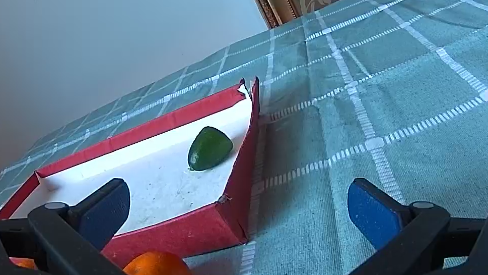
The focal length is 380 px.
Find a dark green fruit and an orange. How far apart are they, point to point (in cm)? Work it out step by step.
Dark green fruit: pixel (211, 145), depth ≈ 31.2 cm
Orange: pixel (157, 270), depth ≈ 17.7 cm
Offset in the image plane ≈ 5.2 cm
Depth offset = 31.2 - 17.7 = 13.5 cm
Total distance = sqrt(offset in the image plane^2 + depth offset^2) = sqrt(5.2^2 + 13.5^2) = 14.5 cm
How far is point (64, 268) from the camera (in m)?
0.065
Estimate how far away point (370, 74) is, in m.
0.337
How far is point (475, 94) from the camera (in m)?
0.228
